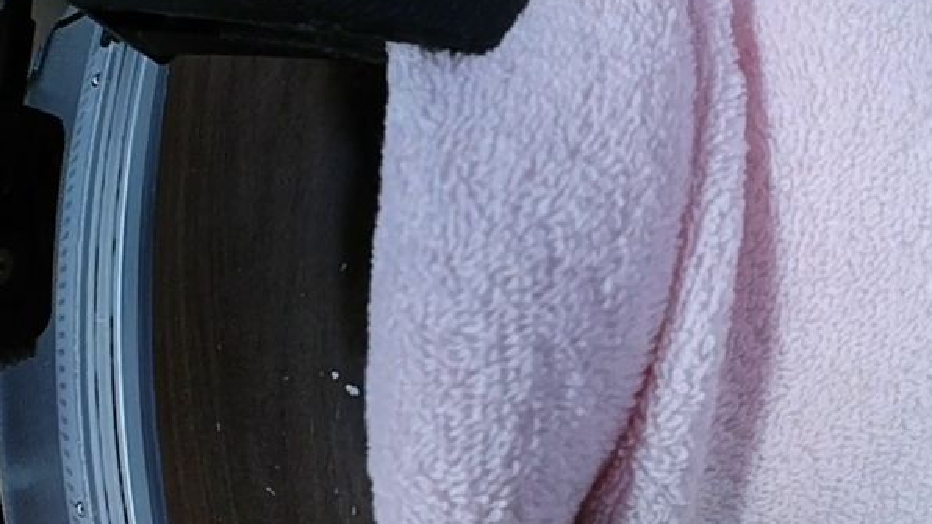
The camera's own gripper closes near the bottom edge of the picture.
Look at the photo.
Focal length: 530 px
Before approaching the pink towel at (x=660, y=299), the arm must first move 2.7 cm right and 4.9 cm up.
